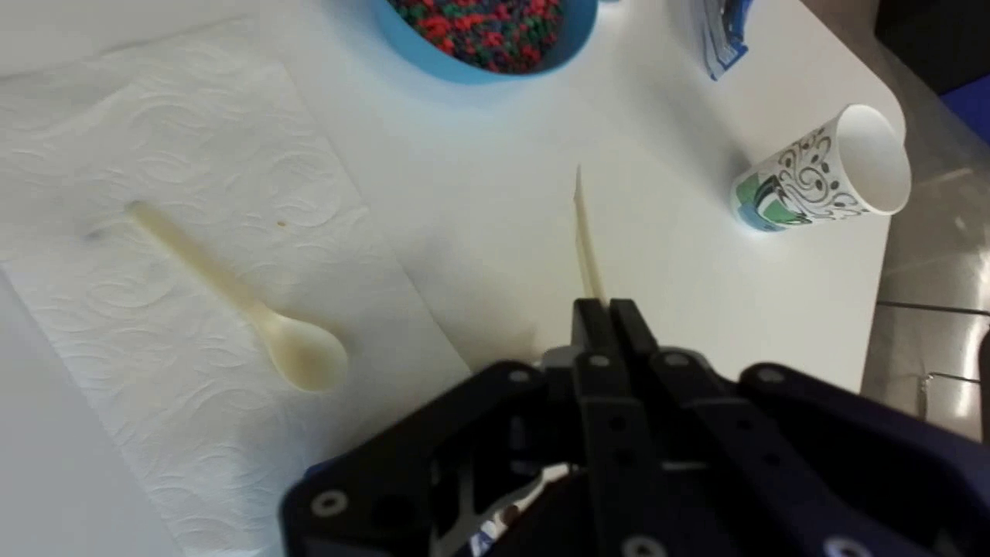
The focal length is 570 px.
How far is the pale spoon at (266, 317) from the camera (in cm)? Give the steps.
True size ≈ 15.0 cm
Opposite edges: (136, 200), (339, 383)
Size in the image = √((339 - 136)² + (383 - 200)²) = 273 px
Depth = focal length · true size / size in the image = 570 · 15.0 / 273 = 31.3 cm
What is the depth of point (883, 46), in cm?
215.2
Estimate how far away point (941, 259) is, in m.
2.057
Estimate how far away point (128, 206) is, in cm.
31.0
